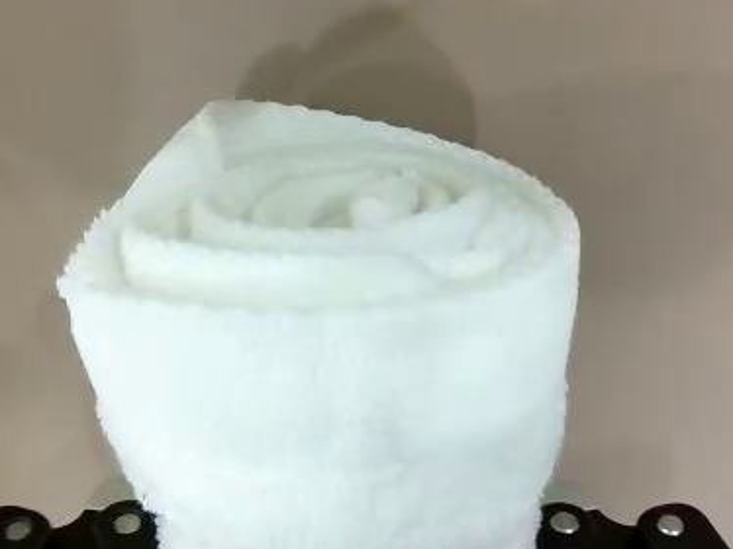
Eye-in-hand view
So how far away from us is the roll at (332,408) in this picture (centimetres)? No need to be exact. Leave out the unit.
8
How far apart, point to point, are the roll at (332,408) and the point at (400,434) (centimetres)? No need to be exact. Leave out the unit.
1
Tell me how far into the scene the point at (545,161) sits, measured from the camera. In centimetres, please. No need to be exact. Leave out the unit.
14
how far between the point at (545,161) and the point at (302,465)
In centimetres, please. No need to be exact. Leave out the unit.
9
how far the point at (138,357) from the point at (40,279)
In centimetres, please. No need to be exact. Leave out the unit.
10
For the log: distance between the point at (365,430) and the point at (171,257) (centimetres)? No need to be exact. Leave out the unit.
3
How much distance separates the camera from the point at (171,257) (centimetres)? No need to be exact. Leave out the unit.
8
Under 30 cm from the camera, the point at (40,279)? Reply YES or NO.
YES
